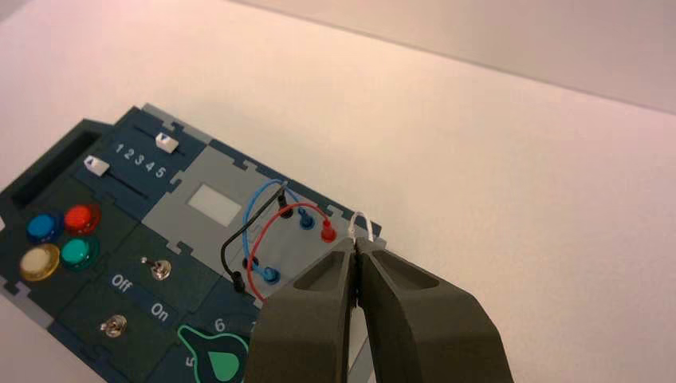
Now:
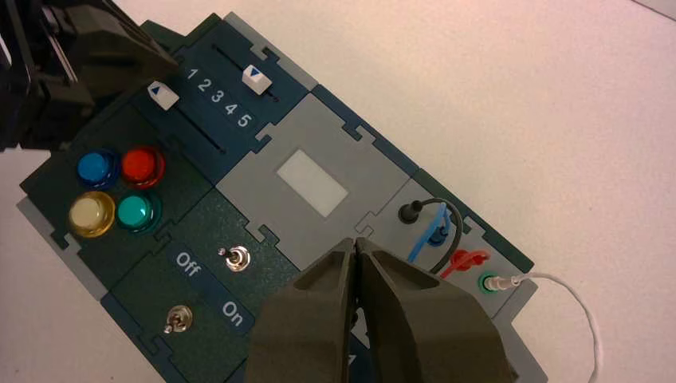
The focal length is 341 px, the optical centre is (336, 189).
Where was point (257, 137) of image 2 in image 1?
[171, 182]
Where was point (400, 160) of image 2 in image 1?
[277, 177]
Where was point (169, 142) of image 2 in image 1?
[103, 198]
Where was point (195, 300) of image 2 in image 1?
[129, 308]
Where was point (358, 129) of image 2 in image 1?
[244, 162]
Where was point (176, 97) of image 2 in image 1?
[107, 165]
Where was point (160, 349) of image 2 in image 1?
[100, 355]
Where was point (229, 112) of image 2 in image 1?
[149, 169]
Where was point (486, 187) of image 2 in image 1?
[366, 194]
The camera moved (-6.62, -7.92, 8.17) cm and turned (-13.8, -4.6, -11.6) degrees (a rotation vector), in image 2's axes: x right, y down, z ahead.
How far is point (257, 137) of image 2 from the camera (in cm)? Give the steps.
Same point in image 1: (171, 182)
Lens distortion: small
With the camera's turn undone = (171, 182) rotated by (13.8, 4.6, 11.6) degrees = (210, 69)
Parallax in y = 69 - 137 = -68 px
Pixels from centre = 69 - 189 = -120 px
Depth = (focal length × move down - pixels from centre × move ahead) / parallax = (341 × (-7.92) - (-120) × 8.17) / (-68) = (-2700.72 - (-980.4)) / (-68) = -1720.32 / (-68) = 25.3 cm
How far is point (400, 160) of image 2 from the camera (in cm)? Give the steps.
Same point in image 1: (277, 177)
Lens distortion: small
With the camera's turn undone = (277, 177) rotated by (13.8, 4.6, 11.6) degrees = (315, 84)
Parallax in x = 315 - 400 = -85 px
Pixels from centre = 315 - 336 = -21 px
Depth = (focal length × move right - pixels from centre × move ahead) / parallax = (341 × (-6.62) - (-21) × 8.17) / (-85) = (-2257.42 - (-171.57)) / (-85) = -2085.85 / (-85) = 24.5 cm
